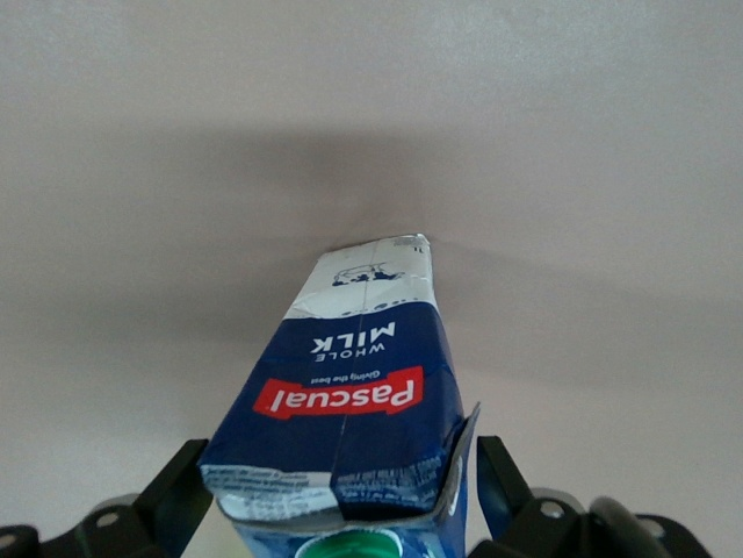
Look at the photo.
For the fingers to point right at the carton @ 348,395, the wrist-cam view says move up.
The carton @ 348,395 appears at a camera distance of 14.1 cm.
